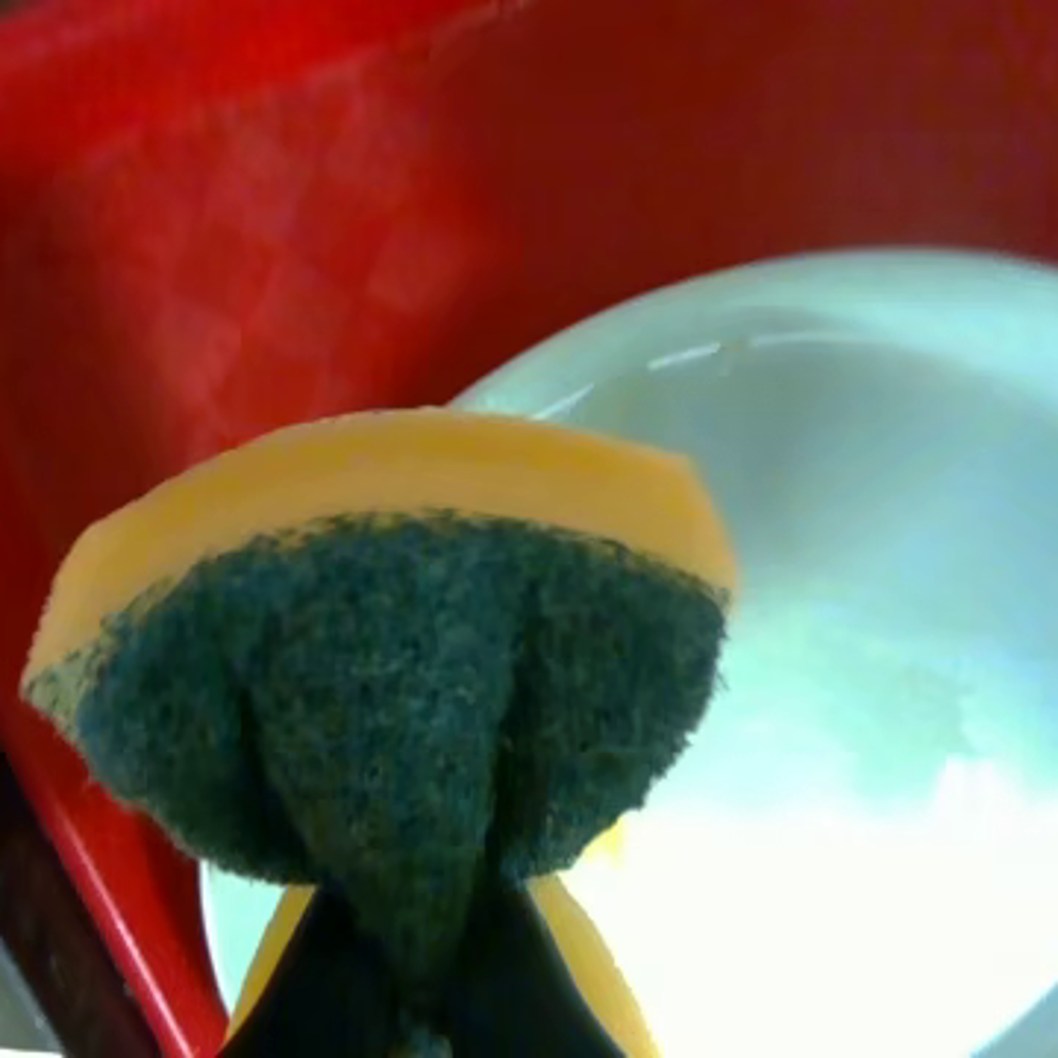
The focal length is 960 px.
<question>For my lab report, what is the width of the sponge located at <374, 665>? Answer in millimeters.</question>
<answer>Just about 40mm.</answer>
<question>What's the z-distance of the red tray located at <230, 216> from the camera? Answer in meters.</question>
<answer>It's about 0.140m away.</answer>
